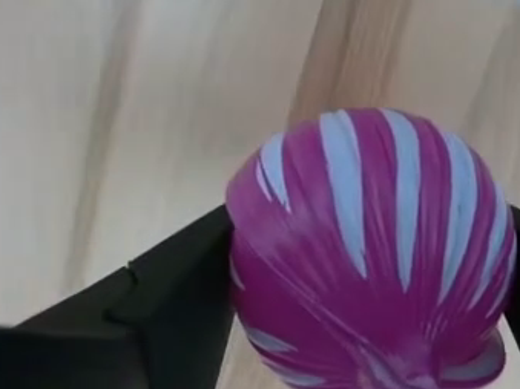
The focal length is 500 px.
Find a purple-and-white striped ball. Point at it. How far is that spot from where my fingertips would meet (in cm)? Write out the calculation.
Where the fingertips would meet: at (370, 229), depth ≈ 11.0 cm
Purple-and-white striped ball: at (370, 259), depth ≈ 7.4 cm
Ahead = object depth − fingertip depth = 7.4 − 11.0 = -3.6 cm
Right of the fingertips ≈ -0.3 cm
Down from the fingertips ≈ -0.2 cm
Total distance = √(ahead² + right² + down²) = √((-3.6)² + (-0.3)² + (-0.2)²) = 3.6 cm
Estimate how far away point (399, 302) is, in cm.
7.4
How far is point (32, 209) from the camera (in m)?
0.131
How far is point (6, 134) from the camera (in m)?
0.124
